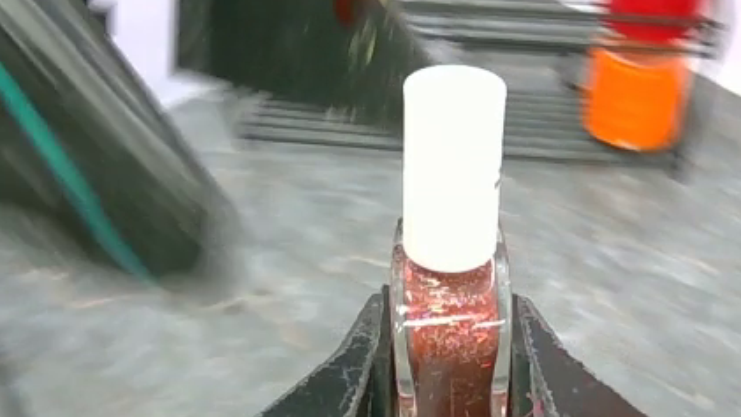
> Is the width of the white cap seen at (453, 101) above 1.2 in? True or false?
false
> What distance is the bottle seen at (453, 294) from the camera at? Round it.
4 in
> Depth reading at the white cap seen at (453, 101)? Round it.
4 in
